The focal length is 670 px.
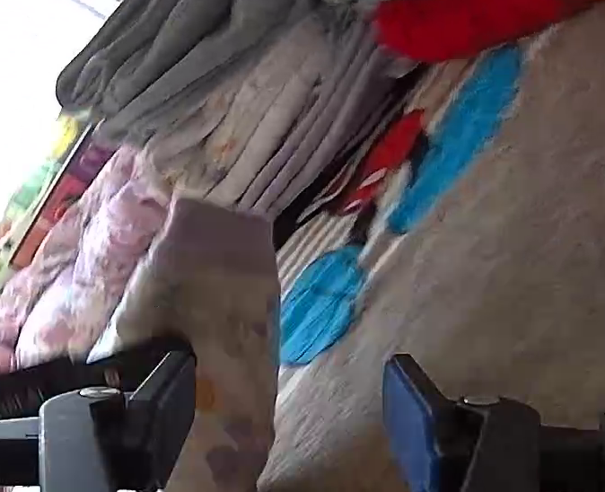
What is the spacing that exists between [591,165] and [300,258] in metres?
0.250

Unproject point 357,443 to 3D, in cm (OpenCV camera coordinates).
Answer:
(1.9, 6.7, 22.1)

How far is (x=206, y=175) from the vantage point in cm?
53.3

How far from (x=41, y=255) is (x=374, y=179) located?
1680 millimetres

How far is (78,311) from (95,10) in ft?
3.071

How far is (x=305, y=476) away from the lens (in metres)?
0.239

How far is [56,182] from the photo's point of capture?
1.878 m

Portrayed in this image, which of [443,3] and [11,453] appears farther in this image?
[443,3]

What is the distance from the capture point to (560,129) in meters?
0.215

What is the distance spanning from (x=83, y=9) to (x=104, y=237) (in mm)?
776

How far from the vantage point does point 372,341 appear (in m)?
0.258

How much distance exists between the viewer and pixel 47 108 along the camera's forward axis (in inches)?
76.61

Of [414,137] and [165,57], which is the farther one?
[165,57]

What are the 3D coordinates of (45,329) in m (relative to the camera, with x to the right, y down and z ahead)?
(-0.667, 0.224, 1.645)

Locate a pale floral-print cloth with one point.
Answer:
(220, 323)

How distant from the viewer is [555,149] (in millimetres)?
210

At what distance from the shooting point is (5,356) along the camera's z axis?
178.9 centimetres

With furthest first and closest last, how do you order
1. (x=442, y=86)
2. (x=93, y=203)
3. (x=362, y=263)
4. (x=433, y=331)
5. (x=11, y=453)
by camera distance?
(x=93, y=203) → (x=442, y=86) → (x=362, y=263) → (x=433, y=331) → (x=11, y=453)
